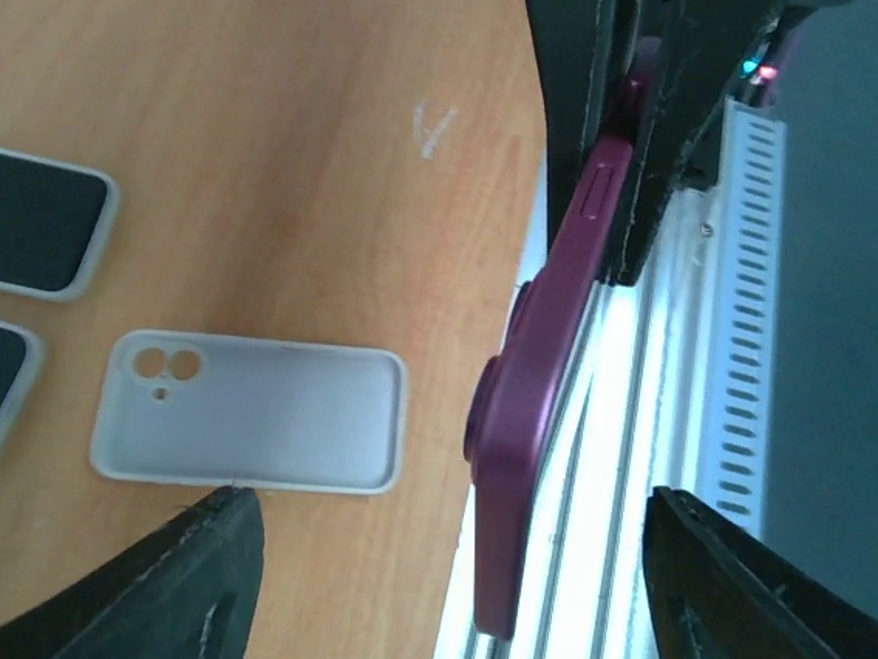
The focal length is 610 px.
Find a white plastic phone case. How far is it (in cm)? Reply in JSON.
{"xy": [200, 410], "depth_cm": 31.3}
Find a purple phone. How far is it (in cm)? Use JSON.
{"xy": [517, 396], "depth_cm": 7.6}
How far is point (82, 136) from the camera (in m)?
0.351
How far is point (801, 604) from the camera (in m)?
0.060
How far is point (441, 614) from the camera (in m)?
0.303
